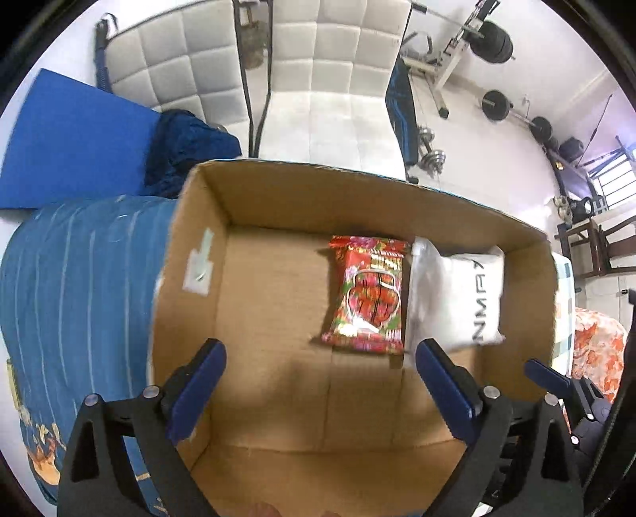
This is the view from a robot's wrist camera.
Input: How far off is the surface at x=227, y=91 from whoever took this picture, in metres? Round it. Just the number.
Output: 0.49
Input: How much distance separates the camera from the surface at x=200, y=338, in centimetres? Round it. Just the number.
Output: 19
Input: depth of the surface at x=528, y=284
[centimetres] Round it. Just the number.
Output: 19
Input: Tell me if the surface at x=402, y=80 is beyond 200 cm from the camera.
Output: No
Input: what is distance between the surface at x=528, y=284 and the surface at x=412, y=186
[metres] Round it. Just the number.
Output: 0.18
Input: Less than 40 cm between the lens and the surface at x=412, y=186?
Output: Yes
